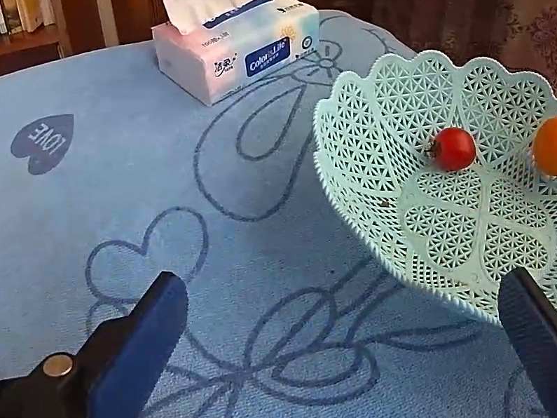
Which side edge of the image is the cherry tomato at <452, 147> close to, left or right? Answer: right
Splitting the image down the middle and listing items per half, on which half's list, right or left, does the cherry tomato at <452, 147> not appear? Answer: left
